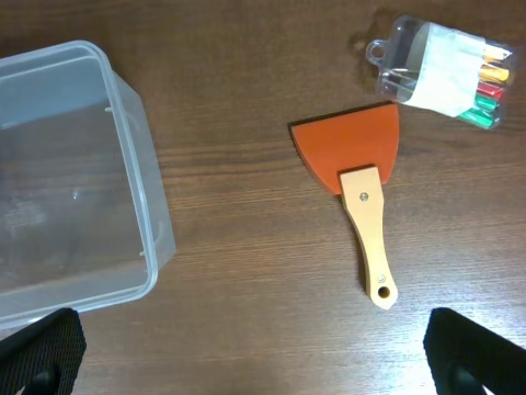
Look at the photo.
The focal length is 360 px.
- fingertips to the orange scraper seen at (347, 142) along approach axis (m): 0.25
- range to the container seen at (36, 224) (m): 0.35
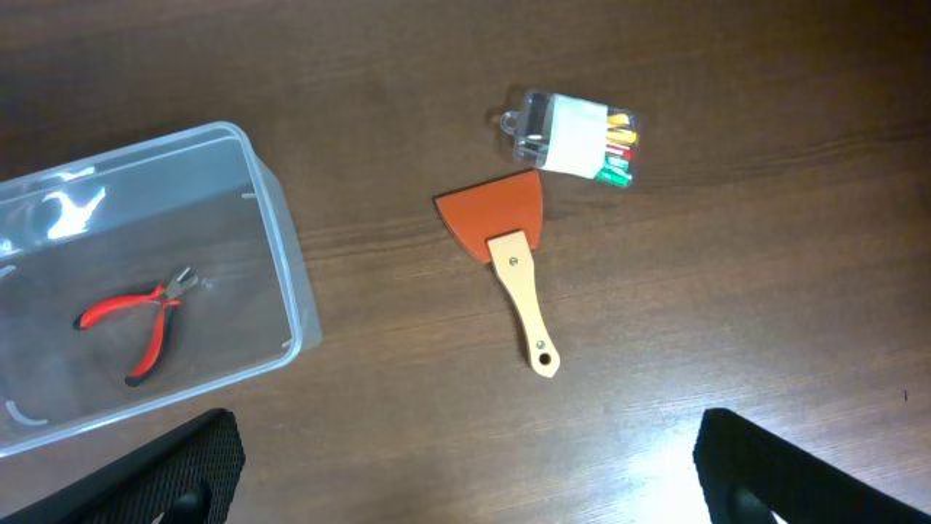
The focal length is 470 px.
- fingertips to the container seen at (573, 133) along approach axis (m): 0.36
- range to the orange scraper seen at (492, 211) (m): 0.43
